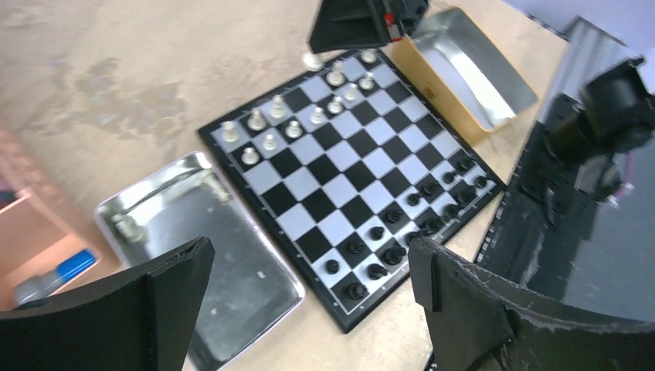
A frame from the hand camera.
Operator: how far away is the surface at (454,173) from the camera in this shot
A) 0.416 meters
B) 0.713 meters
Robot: A
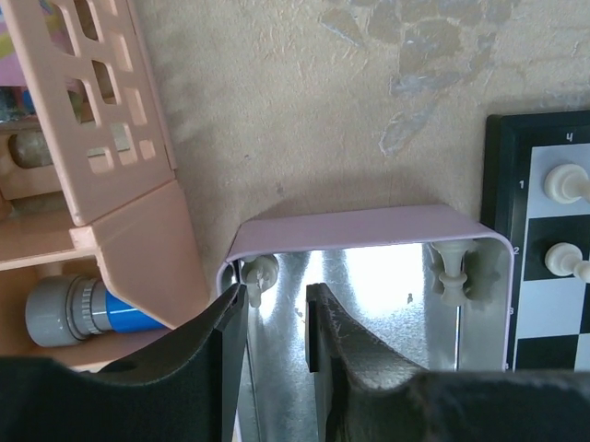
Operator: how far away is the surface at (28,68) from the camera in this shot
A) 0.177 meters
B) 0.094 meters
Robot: B
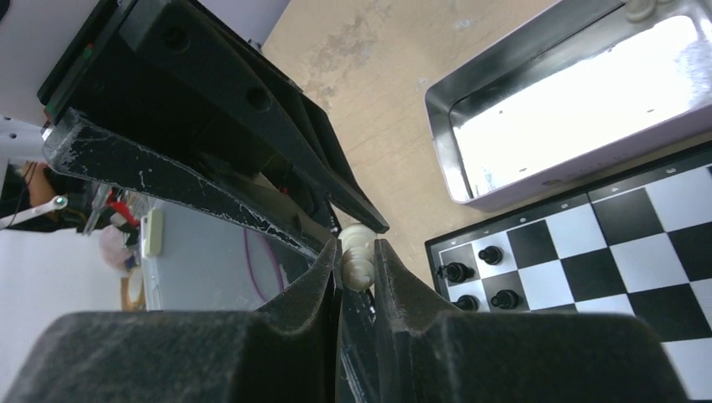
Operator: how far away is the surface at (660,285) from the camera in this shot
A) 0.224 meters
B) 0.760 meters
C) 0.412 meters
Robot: A
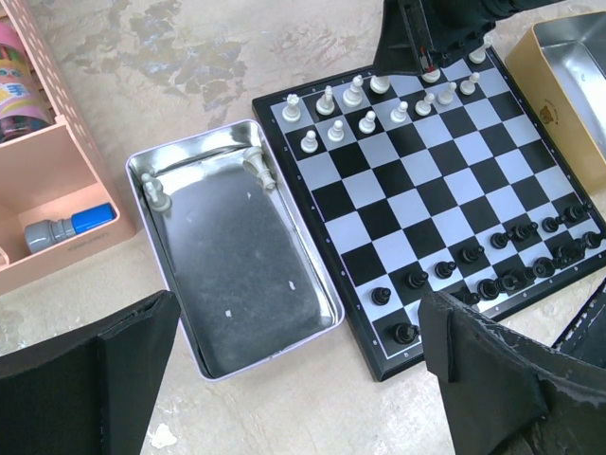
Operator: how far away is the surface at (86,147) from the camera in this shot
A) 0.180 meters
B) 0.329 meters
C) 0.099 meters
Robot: B
